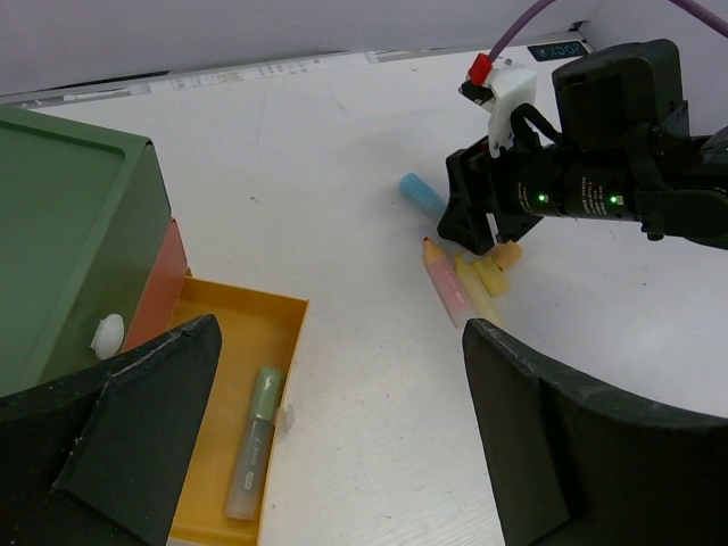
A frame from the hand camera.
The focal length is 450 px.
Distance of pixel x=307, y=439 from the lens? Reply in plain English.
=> Roughly 37.9 centimetres from the viewpoint.
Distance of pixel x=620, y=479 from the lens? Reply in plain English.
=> Depth: 6.0 centimetres.
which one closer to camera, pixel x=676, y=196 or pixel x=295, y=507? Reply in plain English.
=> Looks like pixel x=676, y=196.
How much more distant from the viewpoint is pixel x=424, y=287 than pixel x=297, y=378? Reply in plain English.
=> Around 6.4 centimetres deeper.
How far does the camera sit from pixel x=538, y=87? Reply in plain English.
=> Somewhere near 64.1 centimetres.
